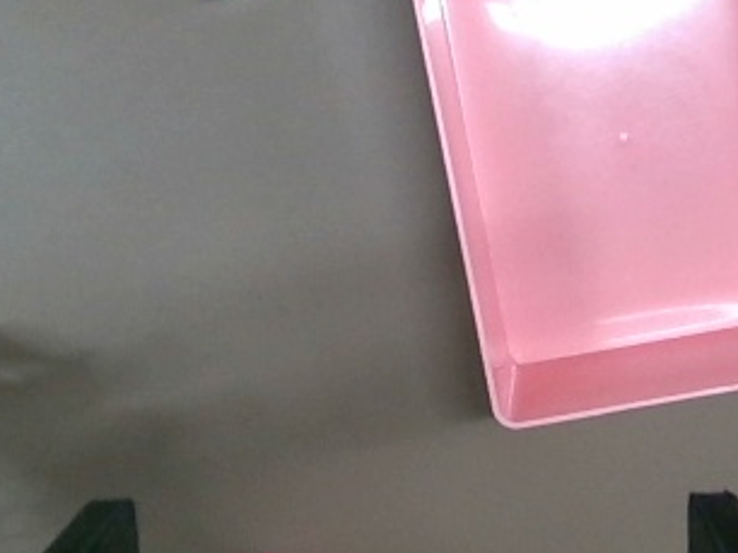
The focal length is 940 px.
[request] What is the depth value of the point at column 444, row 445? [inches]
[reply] The depth is 28.2 inches.
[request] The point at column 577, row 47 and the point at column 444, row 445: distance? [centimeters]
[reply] roughly 31.1 centimeters
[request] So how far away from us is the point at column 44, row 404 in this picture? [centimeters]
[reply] 75.9 centimeters or so.
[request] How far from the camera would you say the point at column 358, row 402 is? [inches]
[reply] Around 28.4 inches.
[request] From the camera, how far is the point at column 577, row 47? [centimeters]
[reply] 63.7 centimeters from the camera.
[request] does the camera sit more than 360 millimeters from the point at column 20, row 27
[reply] yes
